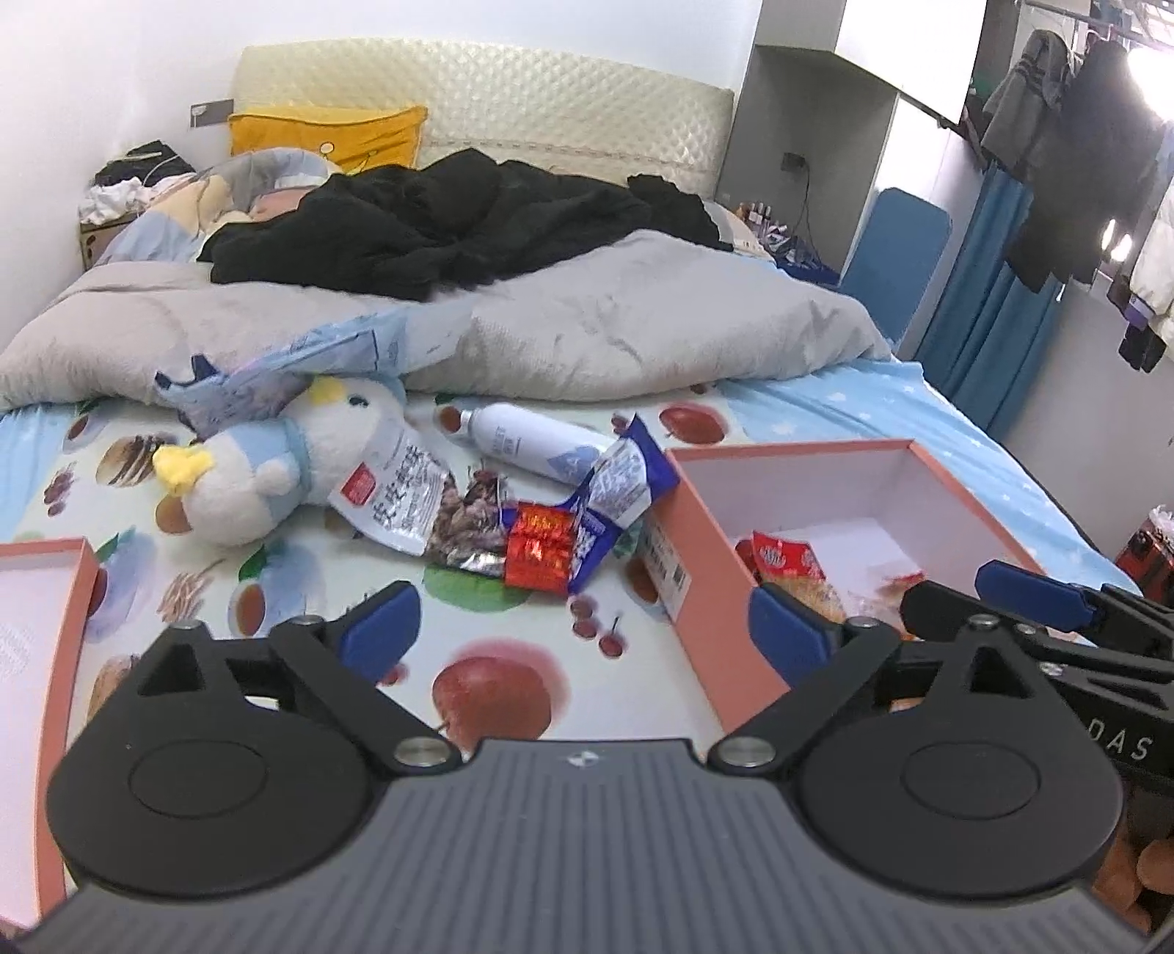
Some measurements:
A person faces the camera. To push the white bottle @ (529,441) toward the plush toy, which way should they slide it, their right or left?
right
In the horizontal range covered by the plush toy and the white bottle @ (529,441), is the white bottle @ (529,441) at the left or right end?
right
